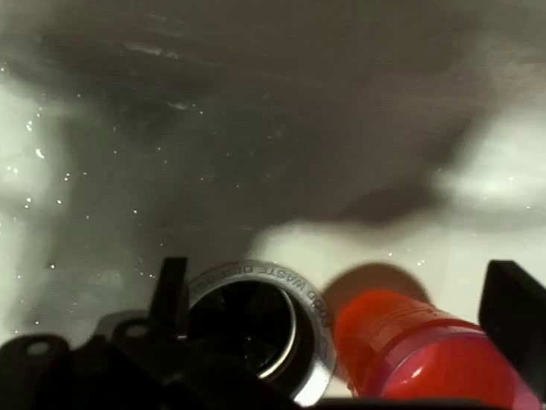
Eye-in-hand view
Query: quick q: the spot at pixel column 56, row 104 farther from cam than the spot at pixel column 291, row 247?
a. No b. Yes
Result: a
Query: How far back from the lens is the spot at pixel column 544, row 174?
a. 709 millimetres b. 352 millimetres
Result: b
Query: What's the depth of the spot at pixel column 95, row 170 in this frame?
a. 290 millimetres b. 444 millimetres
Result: a
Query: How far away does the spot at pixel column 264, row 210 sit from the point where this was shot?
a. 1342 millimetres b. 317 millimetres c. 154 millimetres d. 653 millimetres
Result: b
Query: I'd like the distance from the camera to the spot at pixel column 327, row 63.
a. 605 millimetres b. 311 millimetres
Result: b
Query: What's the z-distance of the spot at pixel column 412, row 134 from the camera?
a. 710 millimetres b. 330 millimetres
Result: b
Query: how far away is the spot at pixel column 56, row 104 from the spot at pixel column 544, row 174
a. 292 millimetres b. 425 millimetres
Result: a
